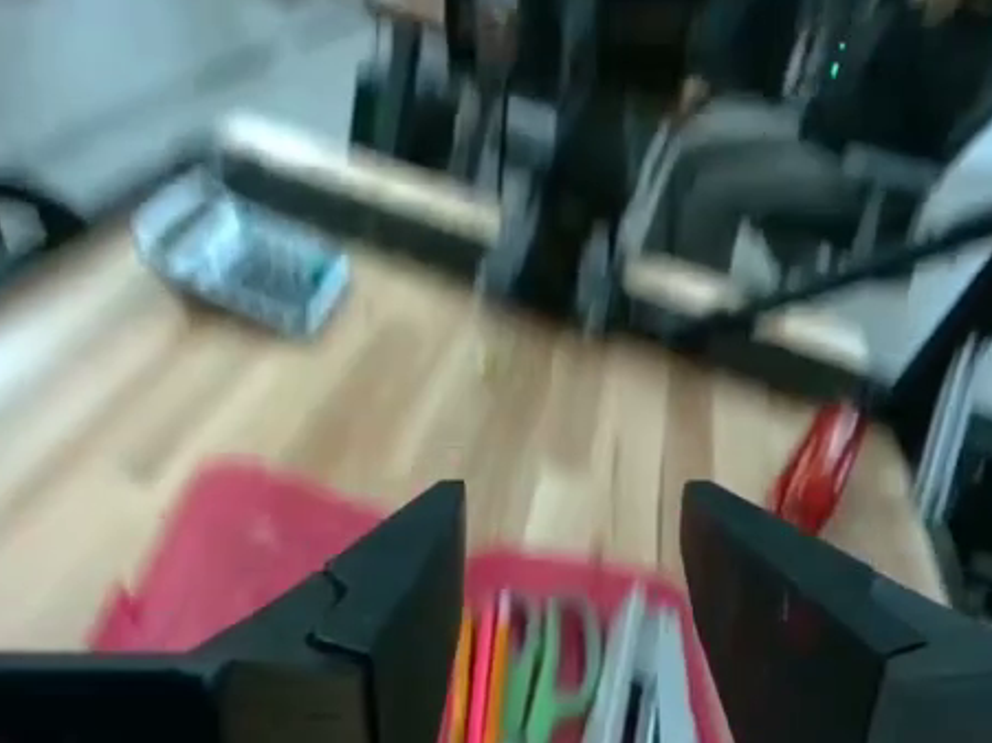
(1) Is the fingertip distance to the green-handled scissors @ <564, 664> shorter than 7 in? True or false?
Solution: false
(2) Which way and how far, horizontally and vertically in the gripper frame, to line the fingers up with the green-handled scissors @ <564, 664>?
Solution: 0.5 in to the right; 8.8 in down
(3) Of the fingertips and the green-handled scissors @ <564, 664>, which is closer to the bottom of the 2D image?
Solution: the green-handled scissors @ <564, 664>
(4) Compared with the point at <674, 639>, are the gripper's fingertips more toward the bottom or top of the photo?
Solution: top
